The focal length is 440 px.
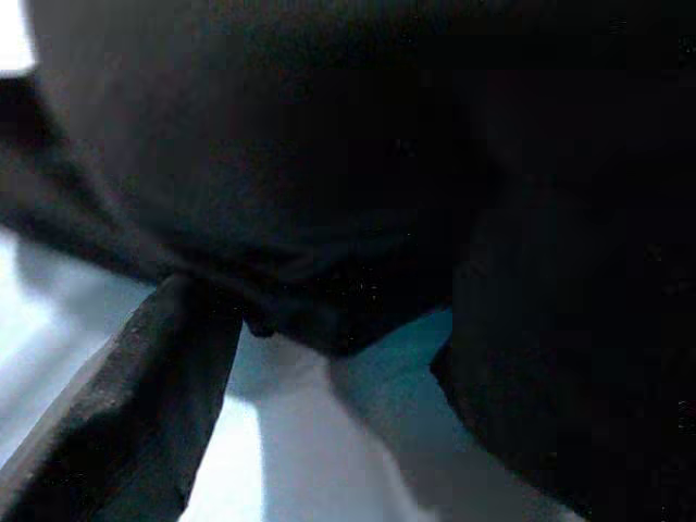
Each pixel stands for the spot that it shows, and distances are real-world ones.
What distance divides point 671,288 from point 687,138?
23 mm

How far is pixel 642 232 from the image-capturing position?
0.248 ft

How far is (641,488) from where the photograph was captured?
0.213 feet

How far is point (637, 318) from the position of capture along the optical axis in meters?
0.07

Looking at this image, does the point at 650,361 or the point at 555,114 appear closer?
the point at 555,114

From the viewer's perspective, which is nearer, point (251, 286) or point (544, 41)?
point (544, 41)

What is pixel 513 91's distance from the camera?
51mm

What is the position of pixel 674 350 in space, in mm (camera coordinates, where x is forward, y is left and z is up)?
(73, -54, -15)

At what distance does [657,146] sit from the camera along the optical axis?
6.1 centimetres

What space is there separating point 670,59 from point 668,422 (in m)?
0.05

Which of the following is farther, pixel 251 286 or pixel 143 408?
pixel 251 286

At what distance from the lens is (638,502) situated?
0.230 ft

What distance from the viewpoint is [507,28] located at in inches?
2.14

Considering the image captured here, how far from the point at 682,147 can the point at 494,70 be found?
0.099 ft

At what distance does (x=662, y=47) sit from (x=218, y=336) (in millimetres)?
73

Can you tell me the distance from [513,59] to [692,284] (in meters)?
0.04

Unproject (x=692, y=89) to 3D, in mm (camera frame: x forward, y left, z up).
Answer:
(60, -47, 23)

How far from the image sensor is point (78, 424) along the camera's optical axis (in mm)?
53

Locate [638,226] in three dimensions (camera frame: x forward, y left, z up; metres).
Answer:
(0.076, -0.051, 0.005)

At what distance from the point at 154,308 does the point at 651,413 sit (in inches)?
3.15

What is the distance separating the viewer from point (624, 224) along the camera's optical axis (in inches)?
2.85
